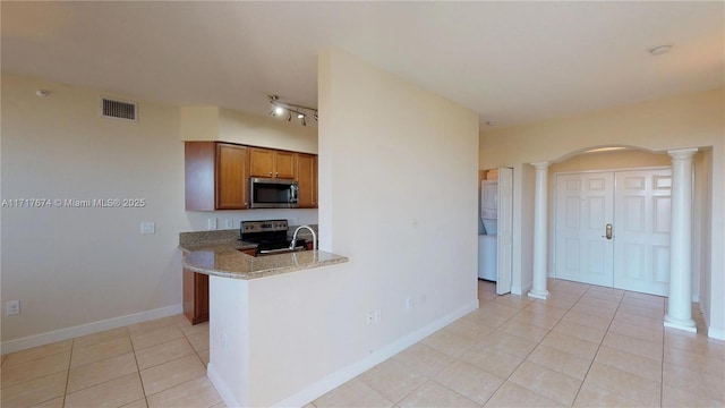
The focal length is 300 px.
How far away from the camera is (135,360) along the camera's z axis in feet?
8.73

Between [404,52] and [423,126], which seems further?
[423,126]

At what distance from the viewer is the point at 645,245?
4641 millimetres

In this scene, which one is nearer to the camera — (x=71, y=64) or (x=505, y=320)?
(x=71, y=64)

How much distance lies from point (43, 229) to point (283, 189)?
244 centimetres

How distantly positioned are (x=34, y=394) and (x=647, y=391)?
4505 millimetres

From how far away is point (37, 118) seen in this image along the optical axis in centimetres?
291

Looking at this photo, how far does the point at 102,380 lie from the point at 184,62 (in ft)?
8.64

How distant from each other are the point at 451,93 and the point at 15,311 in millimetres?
4769

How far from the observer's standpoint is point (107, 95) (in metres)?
3.25

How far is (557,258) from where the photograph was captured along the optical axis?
5.54m

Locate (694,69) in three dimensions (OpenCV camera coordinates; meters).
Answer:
(2.93, -1.18, 2.66)

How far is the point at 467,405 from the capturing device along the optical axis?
2104 mm

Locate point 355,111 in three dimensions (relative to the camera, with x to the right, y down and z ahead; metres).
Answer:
(-0.06, -0.75, 2.44)

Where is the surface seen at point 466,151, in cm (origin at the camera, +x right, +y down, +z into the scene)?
(130, -66, 379)

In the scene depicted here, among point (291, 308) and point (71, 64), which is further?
point (71, 64)

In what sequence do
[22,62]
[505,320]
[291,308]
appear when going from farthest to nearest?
[505,320] > [22,62] > [291,308]

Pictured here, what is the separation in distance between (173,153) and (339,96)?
2.55 m

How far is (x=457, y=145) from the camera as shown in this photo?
363cm

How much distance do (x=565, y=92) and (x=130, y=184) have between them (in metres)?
4.87

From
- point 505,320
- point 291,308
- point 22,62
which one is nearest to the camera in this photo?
point 291,308

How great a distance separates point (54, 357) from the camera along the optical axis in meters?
2.72

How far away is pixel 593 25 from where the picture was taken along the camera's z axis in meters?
2.01
